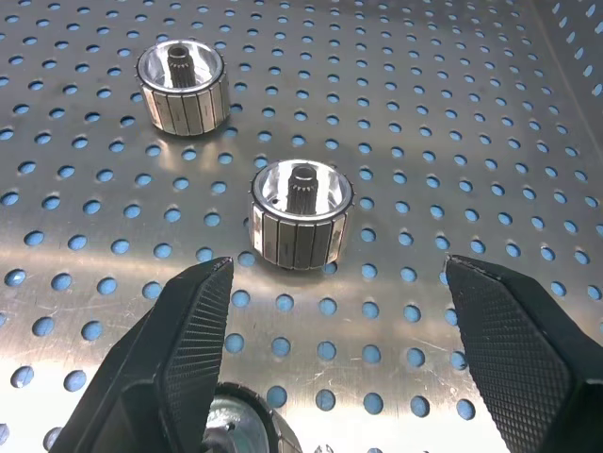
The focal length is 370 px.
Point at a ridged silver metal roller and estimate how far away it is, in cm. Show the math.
Position in the image: (183, 79)
Opposite edges: (143, 95), (226, 78)
Size in pixels = √((226 - 143)² + (95 - 78)²) = 85 px
Actual size ≈ 3.7 cm
Depth = focal length × actual size / size in pixels = 370 × 3.7 / 85 = 16.1 cm
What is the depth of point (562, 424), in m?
0.060
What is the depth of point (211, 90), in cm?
16.6
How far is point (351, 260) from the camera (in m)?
0.159
